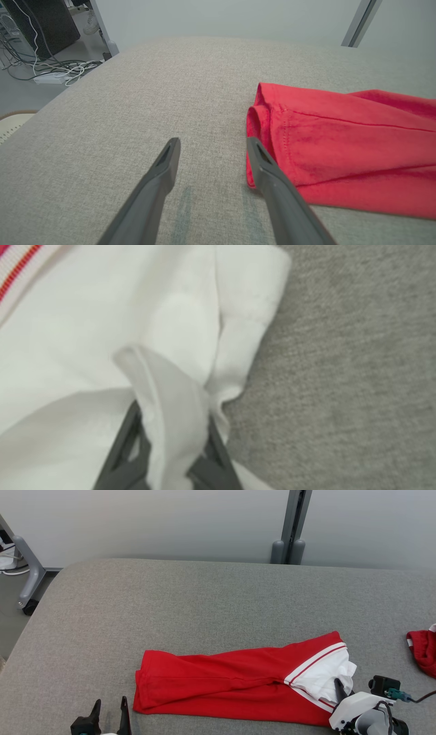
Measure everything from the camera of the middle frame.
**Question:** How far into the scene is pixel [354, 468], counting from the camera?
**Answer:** From the lens, pixel [354, 468] is about 89 millimetres away.

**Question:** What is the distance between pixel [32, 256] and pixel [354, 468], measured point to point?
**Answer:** In the real scene, pixel [32, 256] and pixel [354, 468] are separated by 101 millimetres, point to point.

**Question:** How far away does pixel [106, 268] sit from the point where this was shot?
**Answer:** Seen from the camera, pixel [106, 268] lies at a depth of 109 millimetres.

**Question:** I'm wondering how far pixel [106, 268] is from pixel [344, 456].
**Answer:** The 3D distance between pixel [344, 456] and pixel [106, 268] comes to 76 millimetres.

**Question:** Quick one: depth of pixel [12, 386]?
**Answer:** The scene depth at pixel [12, 386] is 105 millimetres.

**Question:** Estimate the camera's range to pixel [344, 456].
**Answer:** The z-distance from the camera to pixel [344, 456] is 90 millimetres.

